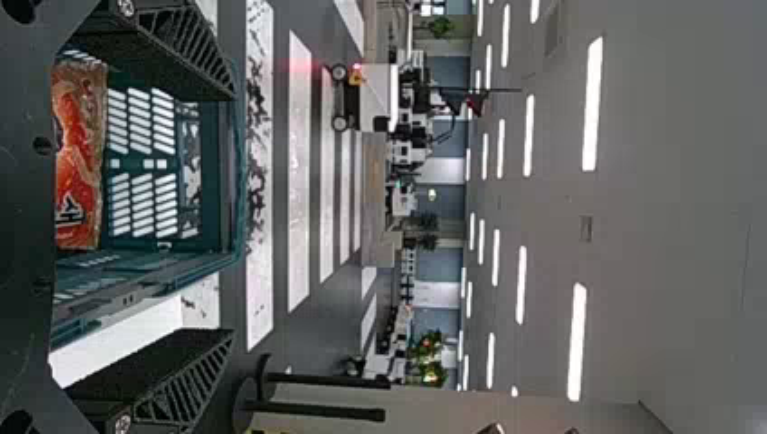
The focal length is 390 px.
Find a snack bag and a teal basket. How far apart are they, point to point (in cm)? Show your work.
Snack bag: at (78, 76), depth ≈ 33.0 cm
Teal basket: at (170, 196), depth ≈ 40.9 cm
Difference in the image plane ≈ 10.4 cm
Depth difference = 40.9 − 33.0 = 7.9 cm
Distance = √(difference in the image plane² + depth difference²) = √(10.4² + 7.9²) = 13.1 cm
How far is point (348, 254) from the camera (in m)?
5.57
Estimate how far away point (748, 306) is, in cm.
193.8
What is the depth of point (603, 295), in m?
3.49
